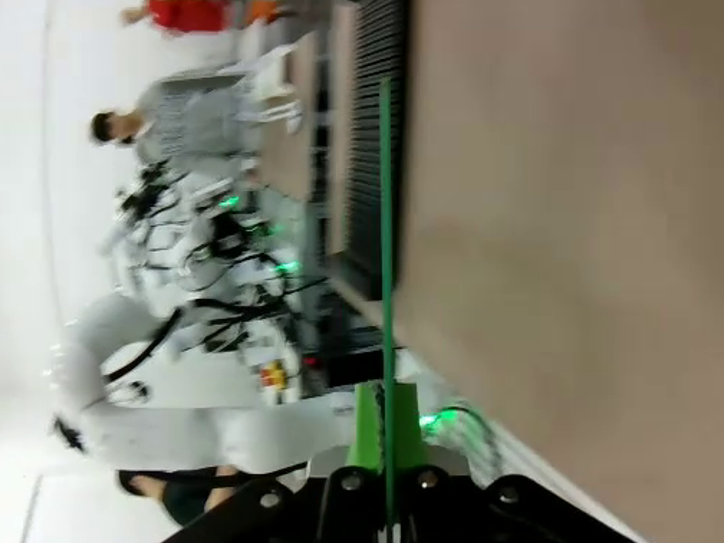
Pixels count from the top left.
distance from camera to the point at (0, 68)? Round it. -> 361 centimeters.
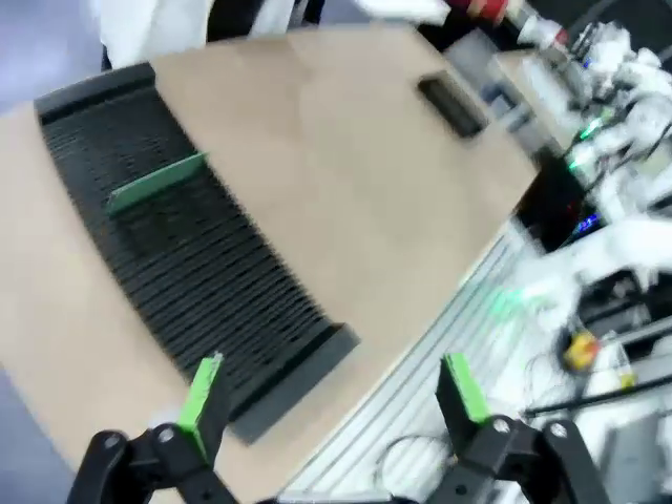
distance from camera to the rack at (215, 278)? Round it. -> 41 centimeters.
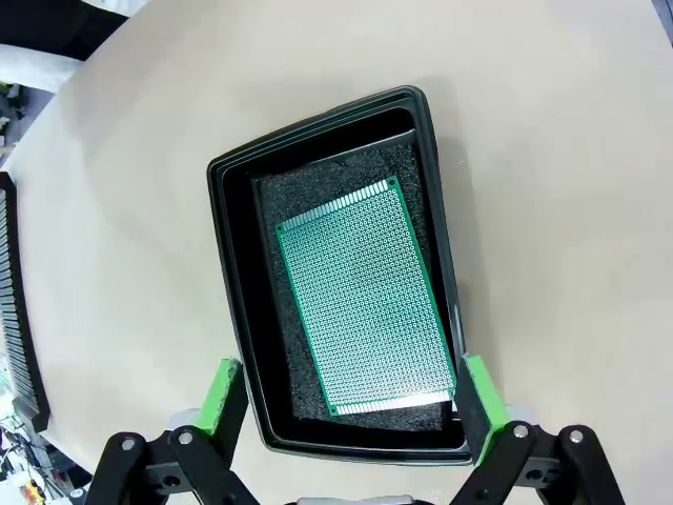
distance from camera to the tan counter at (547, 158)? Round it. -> 17 centimeters.
